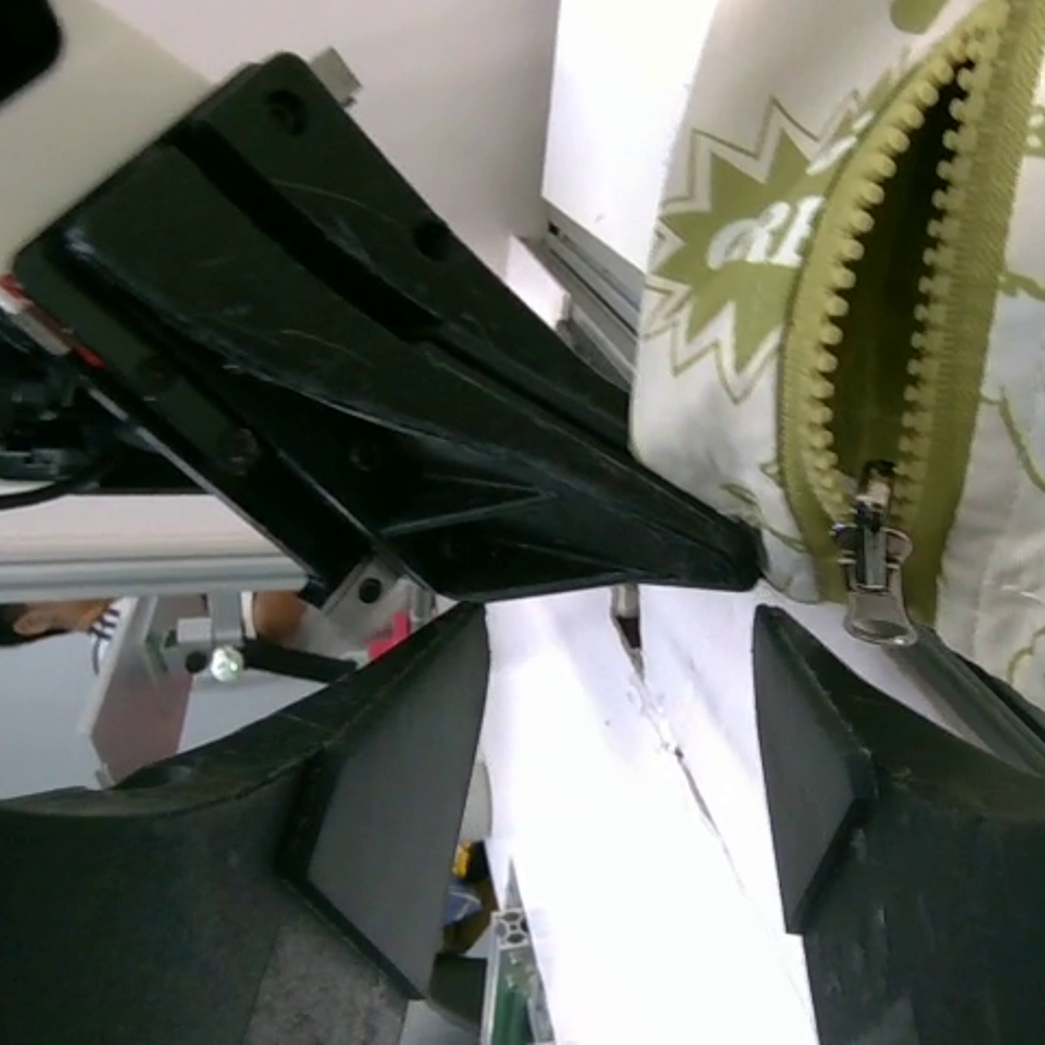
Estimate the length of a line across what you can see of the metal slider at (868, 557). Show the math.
True size ≈ 1.1 cm
Edges: (838, 562), (909, 551)
Size in pixels = √((909 - 838)² + (562 - 551)²) = 72 px
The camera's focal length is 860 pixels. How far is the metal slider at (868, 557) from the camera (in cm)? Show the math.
Depth = focal length × true size / size in pixels = 860 × 1.1 / 72 = 13.1 cm
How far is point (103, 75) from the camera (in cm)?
15.0
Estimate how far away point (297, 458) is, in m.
0.17
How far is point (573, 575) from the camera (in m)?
0.17
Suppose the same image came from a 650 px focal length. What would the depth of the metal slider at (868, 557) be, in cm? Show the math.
Depth = focal length × true size / size in pixels = 650 × 1.1 / 72 = 9.9 cm
